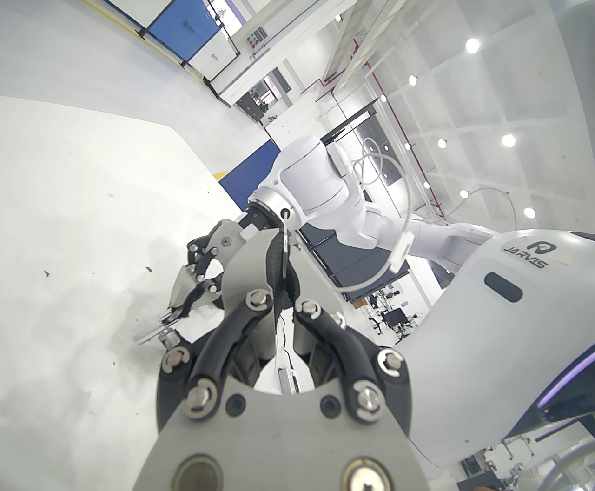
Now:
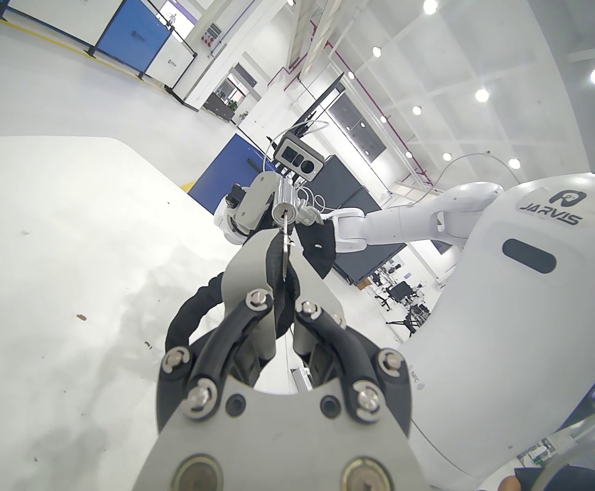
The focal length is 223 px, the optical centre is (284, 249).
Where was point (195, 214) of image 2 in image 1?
[223, 203]
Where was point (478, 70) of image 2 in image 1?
[508, 115]
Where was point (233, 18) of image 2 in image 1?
[281, 25]
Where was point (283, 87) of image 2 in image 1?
[316, 98]
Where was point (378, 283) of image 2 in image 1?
[374, 306]
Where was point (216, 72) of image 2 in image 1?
[255, 73]
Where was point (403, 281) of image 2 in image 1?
[399, 308]
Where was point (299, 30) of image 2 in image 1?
[341, 46]
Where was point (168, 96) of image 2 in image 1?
[205, 88]
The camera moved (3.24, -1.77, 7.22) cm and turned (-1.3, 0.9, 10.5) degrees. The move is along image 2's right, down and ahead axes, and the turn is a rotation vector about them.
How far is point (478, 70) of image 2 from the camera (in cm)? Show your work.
Same point in image 1: (508, 115)
Lens distortion: too large to triangulate
Depth ~ 310.4 cm
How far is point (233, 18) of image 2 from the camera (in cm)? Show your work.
Same point in image 1: (281, 25)
Lens distortion: too large to triangulate
Depth ~ 400.8 cm
